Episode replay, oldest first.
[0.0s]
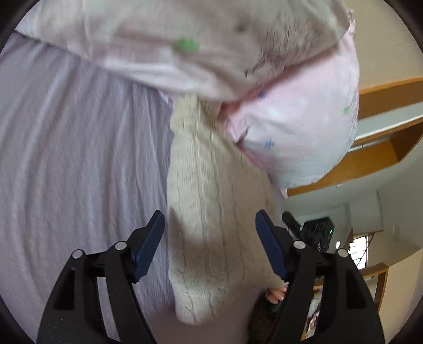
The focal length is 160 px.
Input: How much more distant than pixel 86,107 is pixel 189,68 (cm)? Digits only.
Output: 5.2
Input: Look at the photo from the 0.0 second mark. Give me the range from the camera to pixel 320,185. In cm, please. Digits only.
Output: 151.8
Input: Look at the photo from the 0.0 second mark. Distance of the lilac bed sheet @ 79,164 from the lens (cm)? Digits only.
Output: 8.7
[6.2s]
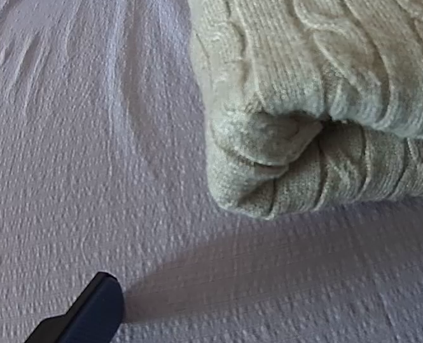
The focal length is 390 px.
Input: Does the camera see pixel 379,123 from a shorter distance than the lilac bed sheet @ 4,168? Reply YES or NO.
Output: YES
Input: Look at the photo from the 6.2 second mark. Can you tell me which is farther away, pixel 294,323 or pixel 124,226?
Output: pixel 124,226
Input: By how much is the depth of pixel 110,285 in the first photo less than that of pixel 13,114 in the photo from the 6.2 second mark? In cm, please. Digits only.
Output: 13.2
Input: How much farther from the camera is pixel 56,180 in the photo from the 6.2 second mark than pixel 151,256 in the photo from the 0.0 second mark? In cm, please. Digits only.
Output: 6.9
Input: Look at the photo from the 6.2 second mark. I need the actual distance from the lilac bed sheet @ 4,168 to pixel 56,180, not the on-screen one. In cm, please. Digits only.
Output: 3.2
